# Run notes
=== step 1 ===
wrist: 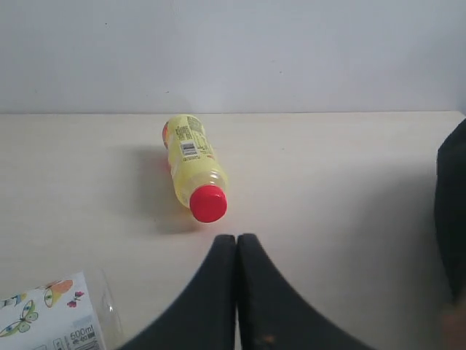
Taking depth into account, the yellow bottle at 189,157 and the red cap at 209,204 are 7 cm apart.
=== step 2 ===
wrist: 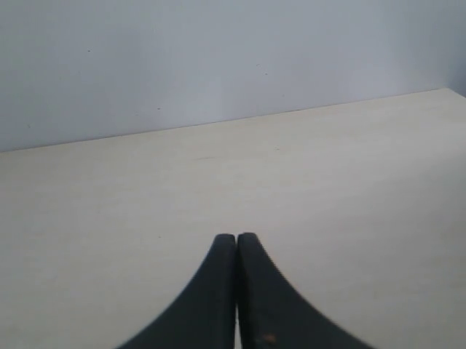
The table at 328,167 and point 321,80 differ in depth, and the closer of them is the table at 328,167.
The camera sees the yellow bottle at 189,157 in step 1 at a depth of 42 cm.
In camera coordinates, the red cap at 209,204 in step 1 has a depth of 37 cm.
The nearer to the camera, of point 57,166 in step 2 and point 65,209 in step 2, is point 65,209 in step 2.
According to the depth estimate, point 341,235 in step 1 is 41 cm from the camera.
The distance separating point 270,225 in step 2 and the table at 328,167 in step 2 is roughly 14 cm.
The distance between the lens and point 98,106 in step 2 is 65 cm.
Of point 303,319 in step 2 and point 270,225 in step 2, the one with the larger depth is point 270,225 in step 2.
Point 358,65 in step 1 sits 64 cm from the camera.
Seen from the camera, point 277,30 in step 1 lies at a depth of 59 cm.
